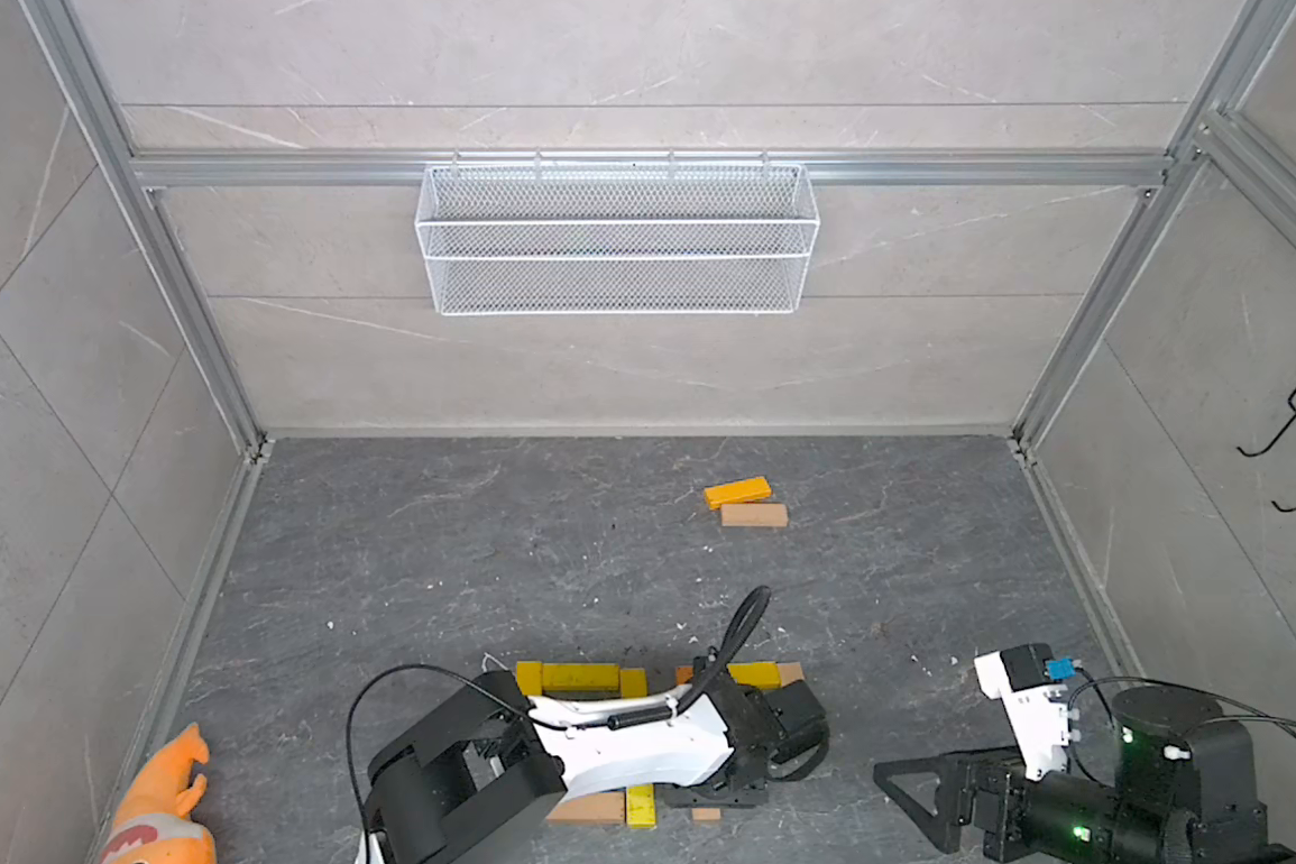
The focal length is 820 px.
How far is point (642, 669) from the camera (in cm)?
97.4
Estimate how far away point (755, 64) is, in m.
0.858
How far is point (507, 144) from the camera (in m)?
0.927
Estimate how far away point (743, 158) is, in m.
0.919
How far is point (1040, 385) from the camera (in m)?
1.201
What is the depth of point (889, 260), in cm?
104.8
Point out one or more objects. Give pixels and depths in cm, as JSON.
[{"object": "yellow block held", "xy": [557, 678], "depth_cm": 96.2}, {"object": "tan wooden block", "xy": [738, 515], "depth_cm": 112.2}, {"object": "white wire mesh basket", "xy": [728, 250], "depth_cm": 89.8}, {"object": "amber yellow block", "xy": [756, 488], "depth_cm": 116.2}]
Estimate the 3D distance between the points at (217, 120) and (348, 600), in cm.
57.8
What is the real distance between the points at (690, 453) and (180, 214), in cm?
73.6
